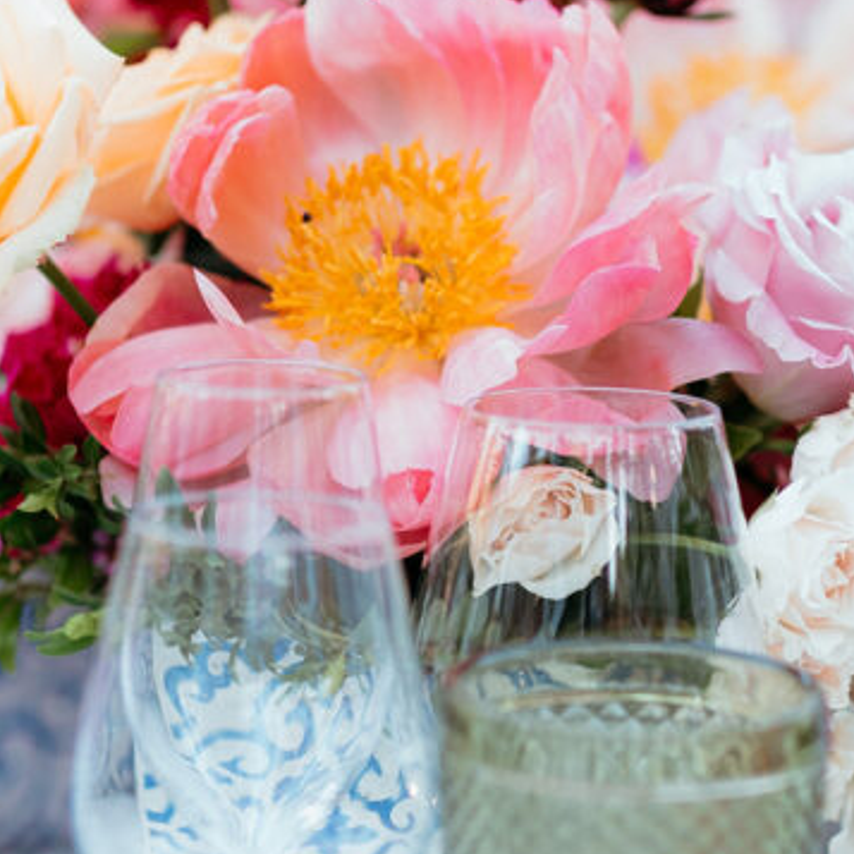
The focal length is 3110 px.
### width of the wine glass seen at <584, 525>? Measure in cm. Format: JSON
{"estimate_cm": 7.4}

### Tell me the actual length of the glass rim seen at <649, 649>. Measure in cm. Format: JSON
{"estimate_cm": 8.1}

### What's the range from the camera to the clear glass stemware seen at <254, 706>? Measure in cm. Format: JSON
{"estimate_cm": 72.5}

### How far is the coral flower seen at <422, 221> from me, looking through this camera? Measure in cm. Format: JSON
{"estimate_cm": 83.1}

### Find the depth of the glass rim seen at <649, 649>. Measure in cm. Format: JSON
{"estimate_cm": 69.4}

